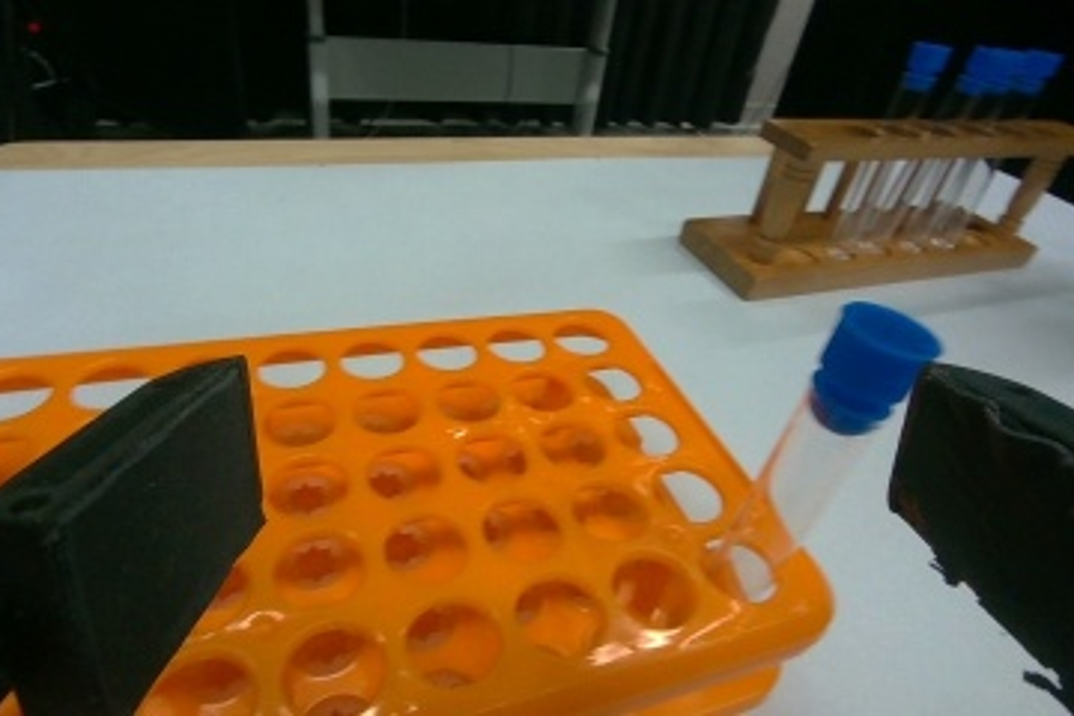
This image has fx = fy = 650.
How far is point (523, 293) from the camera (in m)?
0.32
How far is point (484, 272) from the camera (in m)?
0.33
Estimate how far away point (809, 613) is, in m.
0.14
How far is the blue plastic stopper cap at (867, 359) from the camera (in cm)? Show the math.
Physical size: about 2.3 cm
Endpoints: (821, 419), (904, 313)
Size in the image = sqrt((904 - 821)^2 + (419 - 313)^2) = 135 px
Depth = focal length * physical size / size in the image = 650 * 2.3 / 135 = 11.1 cm
